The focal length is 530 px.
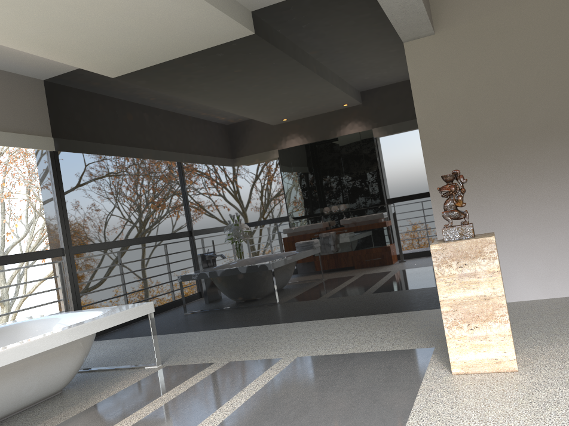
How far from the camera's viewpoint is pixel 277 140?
5019 millimetres

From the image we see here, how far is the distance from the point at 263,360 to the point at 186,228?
204 cm

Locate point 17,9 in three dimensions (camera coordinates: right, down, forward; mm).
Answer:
(-1932, -1474, 3853)

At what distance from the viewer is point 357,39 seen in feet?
15.4

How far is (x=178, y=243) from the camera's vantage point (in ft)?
17.9

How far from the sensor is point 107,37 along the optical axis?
4.60 m

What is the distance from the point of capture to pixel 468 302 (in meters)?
2.75

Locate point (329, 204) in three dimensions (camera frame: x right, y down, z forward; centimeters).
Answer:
(41, -8, 486)

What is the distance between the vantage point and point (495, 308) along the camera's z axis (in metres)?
2.70

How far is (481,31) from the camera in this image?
14.2 ft

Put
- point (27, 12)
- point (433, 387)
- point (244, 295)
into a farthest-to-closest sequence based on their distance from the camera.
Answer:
point (244, 295), point (27, 12), point (433, 387)

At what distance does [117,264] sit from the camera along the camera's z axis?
18.9 ft

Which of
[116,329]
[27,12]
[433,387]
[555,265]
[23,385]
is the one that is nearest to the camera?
[433,387]

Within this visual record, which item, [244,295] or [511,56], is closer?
[511,56]

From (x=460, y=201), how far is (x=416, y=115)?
186cm

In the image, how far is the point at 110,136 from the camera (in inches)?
226

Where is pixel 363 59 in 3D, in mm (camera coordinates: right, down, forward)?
(698, -1362, 4686)

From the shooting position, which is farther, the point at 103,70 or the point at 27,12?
the point at 103,70

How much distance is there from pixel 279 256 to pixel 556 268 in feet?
7.79

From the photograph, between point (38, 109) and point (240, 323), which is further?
point (38, 109)

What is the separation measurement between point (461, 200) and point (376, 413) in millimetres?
1198

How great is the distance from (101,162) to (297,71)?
7.90 feet

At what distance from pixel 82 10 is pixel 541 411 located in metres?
3.95
